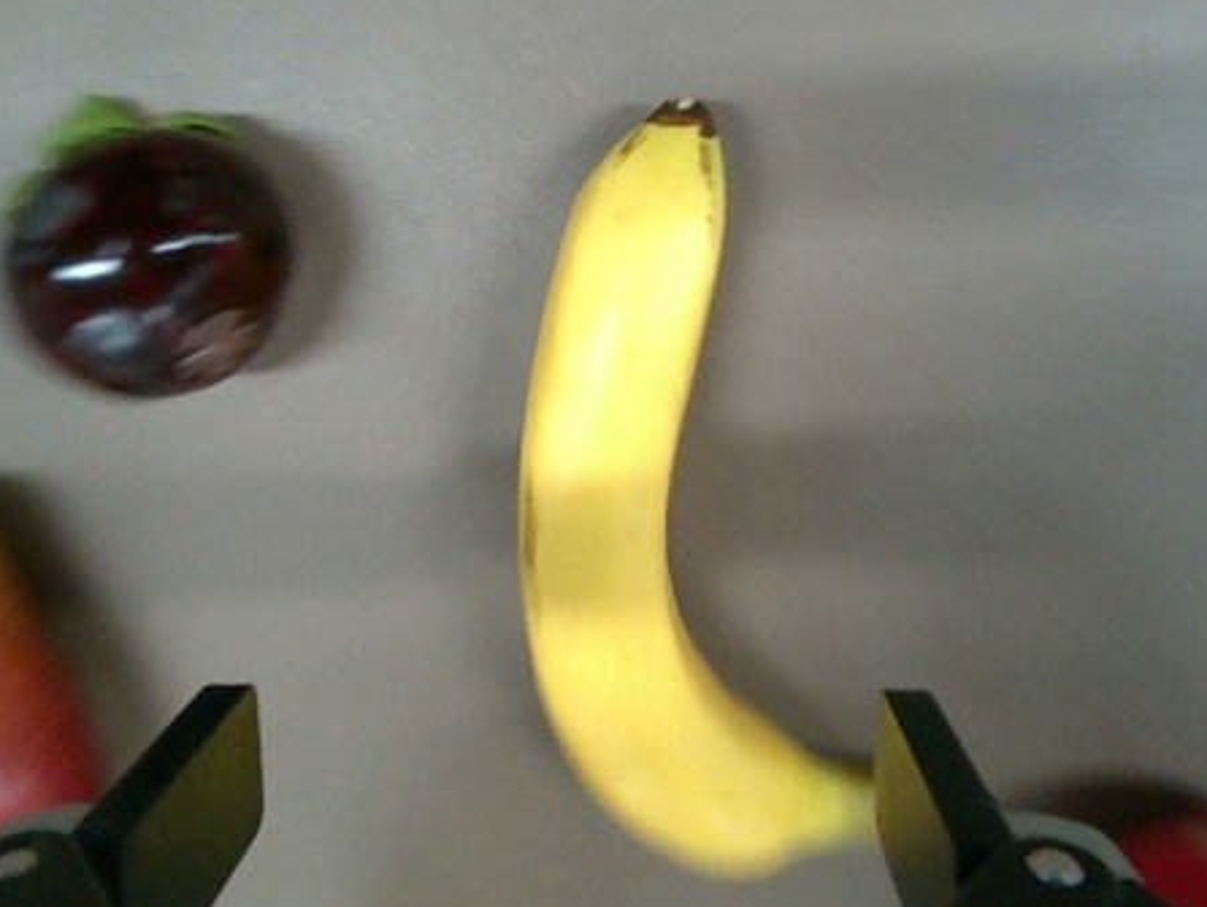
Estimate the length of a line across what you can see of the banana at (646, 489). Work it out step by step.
Real size ≈ 16.6 cm
Edge pixels: (579, 199), (736, 874)
Size in the image = √((736 − 579)² + (874 − 199)²) = 693 px
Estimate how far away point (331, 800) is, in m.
0.283
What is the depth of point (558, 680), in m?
0.234
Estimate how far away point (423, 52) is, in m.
0.246
